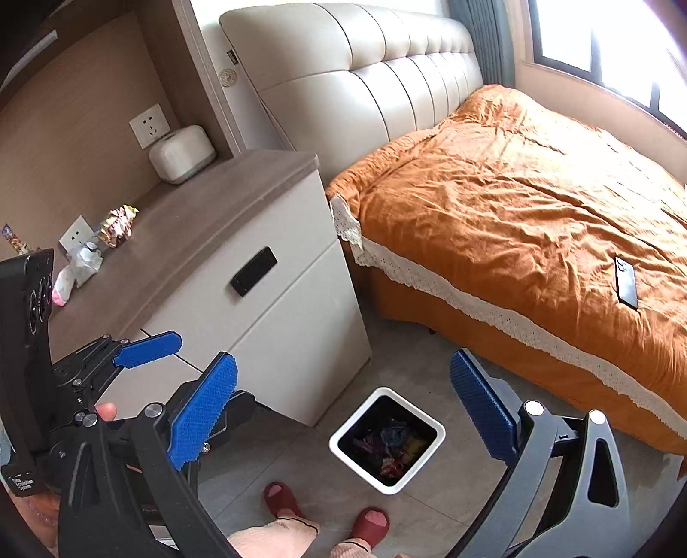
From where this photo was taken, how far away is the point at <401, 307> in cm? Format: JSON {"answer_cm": 81.9}
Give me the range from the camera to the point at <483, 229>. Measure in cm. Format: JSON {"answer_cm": 55.4}
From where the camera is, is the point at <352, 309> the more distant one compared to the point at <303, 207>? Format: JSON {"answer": true}
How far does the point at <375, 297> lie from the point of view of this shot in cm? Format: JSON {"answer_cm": 85.4}
